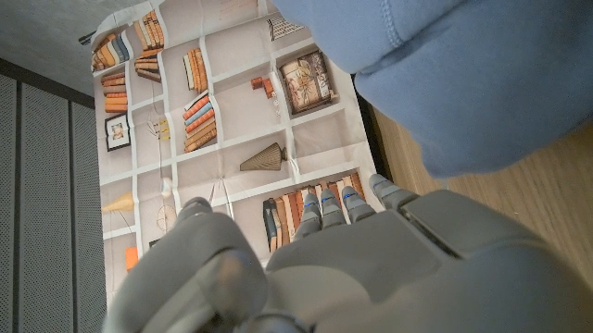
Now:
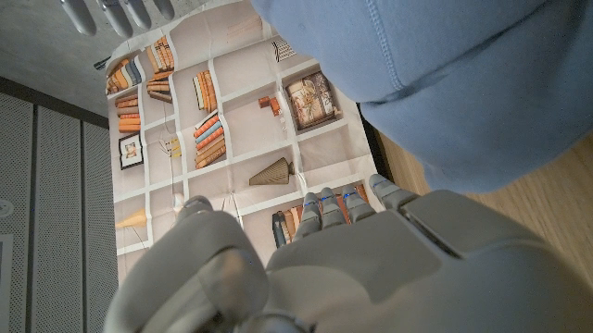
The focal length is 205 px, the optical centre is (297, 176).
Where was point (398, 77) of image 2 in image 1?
[396, 27]
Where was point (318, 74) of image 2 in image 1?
[314, 54]
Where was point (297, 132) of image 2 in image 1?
[291, 116]
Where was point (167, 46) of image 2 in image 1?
[156, 21]
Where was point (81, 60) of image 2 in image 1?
[65, 34]
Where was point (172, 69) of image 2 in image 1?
[162, 47]
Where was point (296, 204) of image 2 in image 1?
[288, 192]
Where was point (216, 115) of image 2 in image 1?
[206, 96]
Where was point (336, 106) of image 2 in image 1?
[333, 90]
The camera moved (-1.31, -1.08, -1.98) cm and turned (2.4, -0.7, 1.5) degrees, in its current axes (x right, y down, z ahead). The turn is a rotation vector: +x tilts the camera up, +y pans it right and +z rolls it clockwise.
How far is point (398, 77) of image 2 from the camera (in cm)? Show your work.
In image 1: (396, 27)
Lens distortion: small, but non-square pixels can throw off triangulation
Depth ≈ 13.3 cm
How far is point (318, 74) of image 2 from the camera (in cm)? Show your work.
In image 1: (314, 54)
Lens distortion: small, but non-square pixels can throw off triangulation
Depth ≈ 56.7 cm
